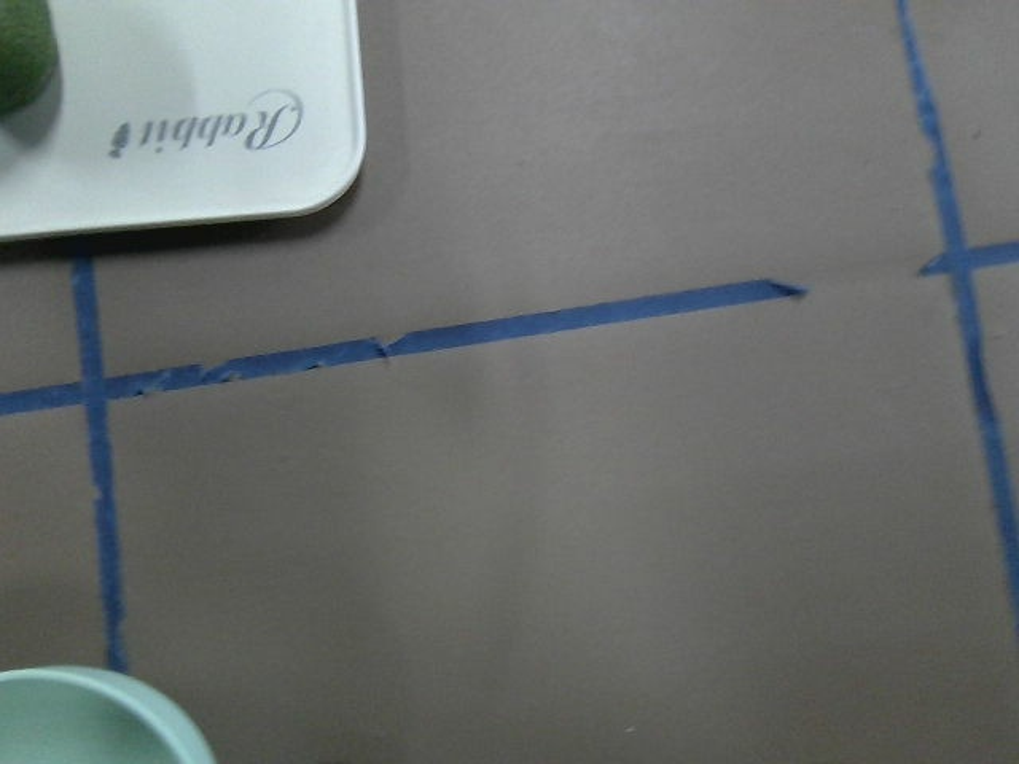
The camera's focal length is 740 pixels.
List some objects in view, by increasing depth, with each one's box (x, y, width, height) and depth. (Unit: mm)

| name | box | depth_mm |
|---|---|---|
| green round object | [0, 0, 57, 115] | 314 |
| blue tape | [72, 255, 55, 417] | 331 |
| blue tape | [0, 280, 806, 137] | 341 |
| white tray | [0, 0, 365, 240] | 342 |
| blue tape | [898, 0, 121, 630] | 344 |

